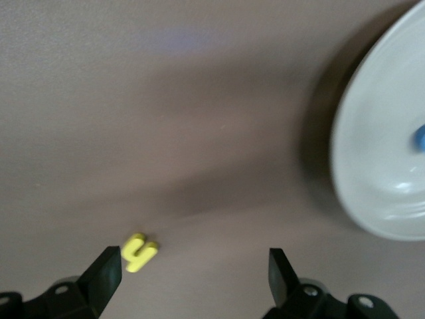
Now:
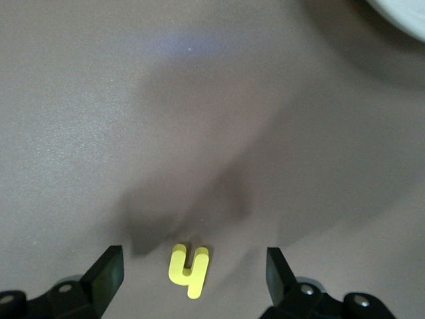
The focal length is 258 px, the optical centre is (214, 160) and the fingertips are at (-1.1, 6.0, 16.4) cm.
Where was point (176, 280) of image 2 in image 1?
[127, 255]
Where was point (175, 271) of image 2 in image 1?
[128, 251]
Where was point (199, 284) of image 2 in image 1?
[141, 263]
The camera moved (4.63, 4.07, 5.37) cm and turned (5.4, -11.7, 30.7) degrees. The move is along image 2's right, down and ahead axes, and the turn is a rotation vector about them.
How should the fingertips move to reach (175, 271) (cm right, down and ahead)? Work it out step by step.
Match in image 1: (128, 251)
Lens distortion: small
Corrected for the turn = (128, 251) rotated by (-5.4, 11.7, -30.7) degrees = (244, 294)
Parallax in x = 244 - 175 = 69 px
Pixels from centre = 244 - 214 = 30 px
Depth = (focal length * move right - pixels from centre * move ahead) / parallax = (258 * 4.63 - 30 * 5.37) / 69 = (1194.54 - 161.1) / 69 = 1033.44 / 69 = 15.0 cm
Right of the camera = (x - centre x) * depth / focal length = (175 - 214) * 15.0 / 258 = -2.3 cm
Down from the camera = (y - centre y) * depth / focal length = (271 - 160) * 15.0 / 258 = 6.5 cm
From the fingertips = (right, down, depth) - fingertips = (-2.3, 6.5, 15.0) - (-1.1, 6.0, 16.4) = (-1.2, 0.5, -1.4) cm
Between the fingers? yes
